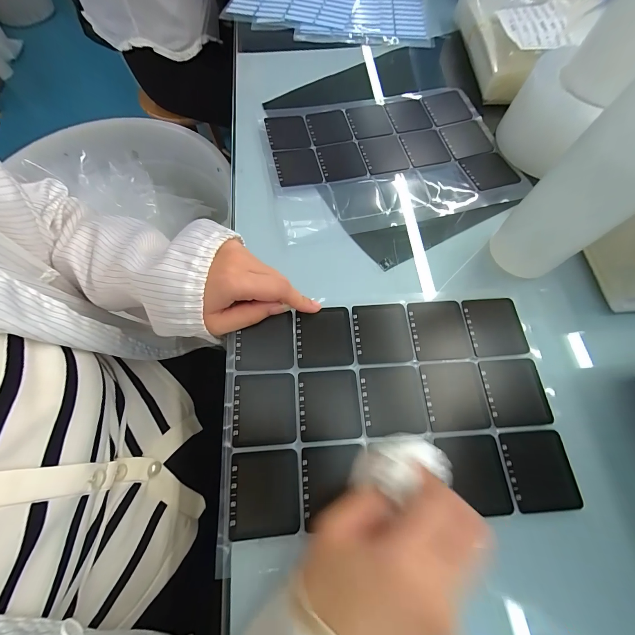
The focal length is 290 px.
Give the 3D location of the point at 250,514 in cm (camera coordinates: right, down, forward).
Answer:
(-4.8, 14.2, 20.6)

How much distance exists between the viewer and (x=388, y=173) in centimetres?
33.1

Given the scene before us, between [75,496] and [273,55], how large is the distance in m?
0.555

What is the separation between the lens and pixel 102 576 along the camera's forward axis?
24.6 centimetres

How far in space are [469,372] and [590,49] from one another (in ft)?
1.118

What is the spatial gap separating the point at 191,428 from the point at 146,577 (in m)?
0.132

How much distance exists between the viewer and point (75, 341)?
23.4 cm

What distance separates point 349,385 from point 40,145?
86.0 cm

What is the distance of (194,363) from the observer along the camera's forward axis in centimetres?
50.7

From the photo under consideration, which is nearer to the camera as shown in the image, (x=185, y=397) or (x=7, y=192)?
(x=7, y=192)

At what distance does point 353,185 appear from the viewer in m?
0.324

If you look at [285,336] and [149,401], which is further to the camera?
[149,401]

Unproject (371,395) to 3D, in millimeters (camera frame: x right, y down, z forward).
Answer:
(45, 65, 241)

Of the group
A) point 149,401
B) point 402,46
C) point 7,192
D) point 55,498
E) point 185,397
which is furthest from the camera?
point 402,46

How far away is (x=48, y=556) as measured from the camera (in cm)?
19.1

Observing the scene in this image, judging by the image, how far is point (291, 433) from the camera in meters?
0.230

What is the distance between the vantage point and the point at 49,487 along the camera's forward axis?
7.75 inches

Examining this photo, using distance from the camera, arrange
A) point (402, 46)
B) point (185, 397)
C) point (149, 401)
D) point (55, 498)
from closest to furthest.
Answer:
point (55, 498), point (149, 401), point (185, 397), point (402, 46)

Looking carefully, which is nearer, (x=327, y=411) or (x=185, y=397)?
(x=327, y=411)

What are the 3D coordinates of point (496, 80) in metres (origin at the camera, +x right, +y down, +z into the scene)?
(0.222, -0.294, 0.356)

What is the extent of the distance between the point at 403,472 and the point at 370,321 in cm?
12.5

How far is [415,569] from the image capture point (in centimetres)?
14.1

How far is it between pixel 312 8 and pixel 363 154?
0.312 m
